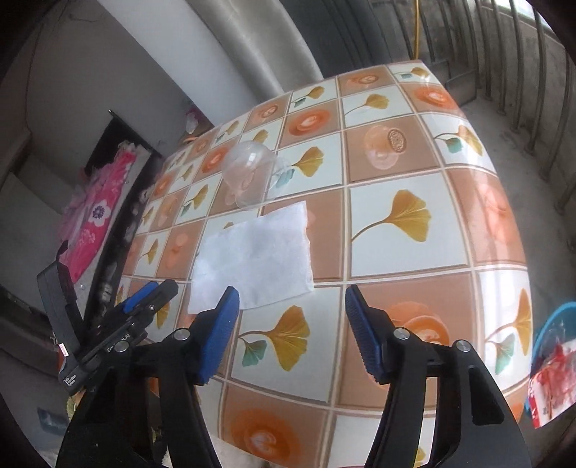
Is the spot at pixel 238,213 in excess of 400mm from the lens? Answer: No.
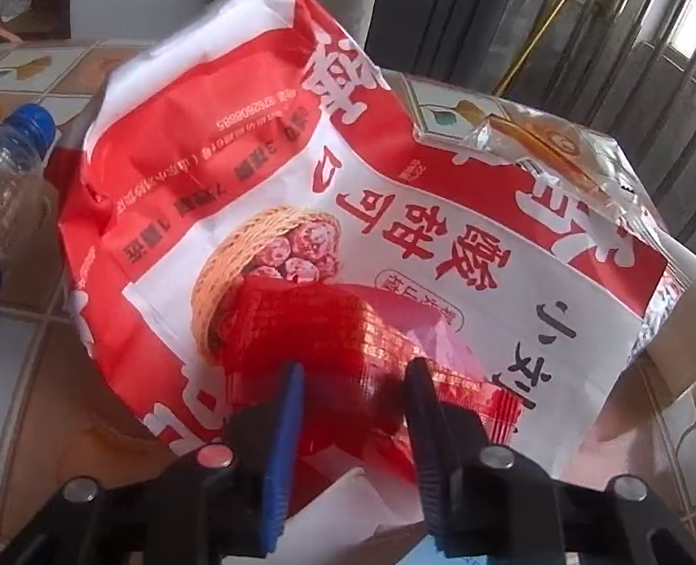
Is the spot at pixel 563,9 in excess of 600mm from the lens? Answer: Yes.
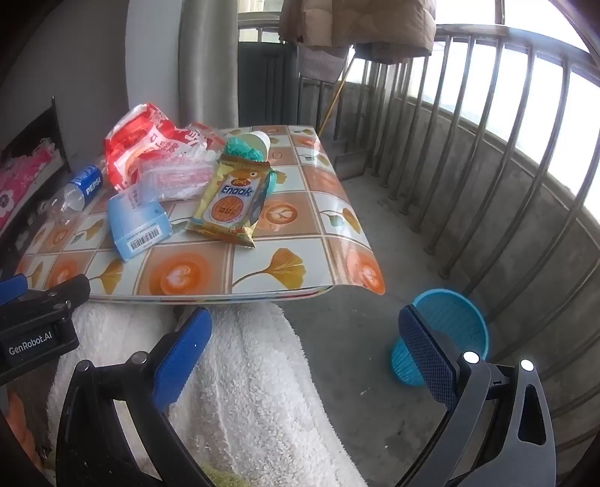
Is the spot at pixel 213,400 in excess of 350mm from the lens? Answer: No.
